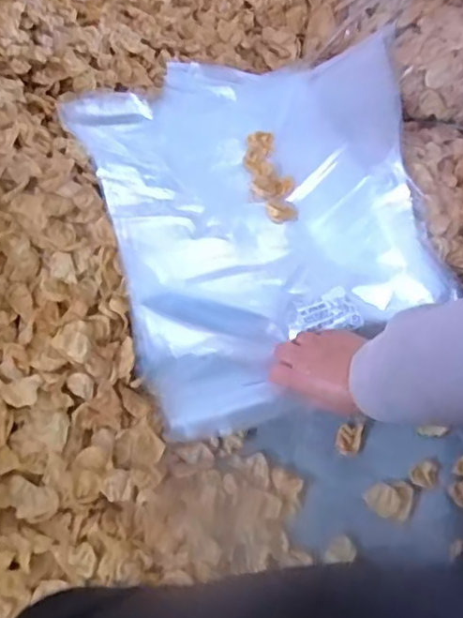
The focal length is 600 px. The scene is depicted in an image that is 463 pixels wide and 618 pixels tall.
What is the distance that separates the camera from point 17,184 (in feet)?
2.045

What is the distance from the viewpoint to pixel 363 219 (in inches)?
27.09

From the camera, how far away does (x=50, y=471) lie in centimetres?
60.0

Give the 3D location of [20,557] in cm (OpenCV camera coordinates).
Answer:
(-19.0, 21.9, 56.0)

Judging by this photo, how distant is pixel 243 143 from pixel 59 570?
1.754 feet

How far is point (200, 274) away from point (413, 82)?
1.163ft

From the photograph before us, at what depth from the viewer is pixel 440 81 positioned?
26.96 inches

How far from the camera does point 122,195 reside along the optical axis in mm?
660

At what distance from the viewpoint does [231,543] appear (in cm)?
61.5

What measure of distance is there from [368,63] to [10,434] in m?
0.592

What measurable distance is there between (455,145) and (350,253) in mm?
181

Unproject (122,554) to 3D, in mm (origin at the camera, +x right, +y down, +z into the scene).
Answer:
(-101, 222, 576)

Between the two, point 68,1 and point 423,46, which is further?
point 68,1

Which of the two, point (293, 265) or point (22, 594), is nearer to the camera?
point (22, 594)

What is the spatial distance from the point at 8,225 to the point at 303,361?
0.336m

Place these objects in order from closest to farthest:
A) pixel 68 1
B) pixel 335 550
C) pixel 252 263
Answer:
pixel 335 550 → pixel 252 263 → pixel 68 1

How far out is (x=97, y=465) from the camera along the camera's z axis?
1.985ft

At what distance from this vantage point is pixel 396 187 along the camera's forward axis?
0.668 metres

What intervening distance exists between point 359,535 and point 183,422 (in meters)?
0.210

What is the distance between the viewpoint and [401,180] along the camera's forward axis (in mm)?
667

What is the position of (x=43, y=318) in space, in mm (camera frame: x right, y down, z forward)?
(-195, 8, 620)

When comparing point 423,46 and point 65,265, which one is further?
point 423,46

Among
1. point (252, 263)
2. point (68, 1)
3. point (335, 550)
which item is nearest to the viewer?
point (335, 550)
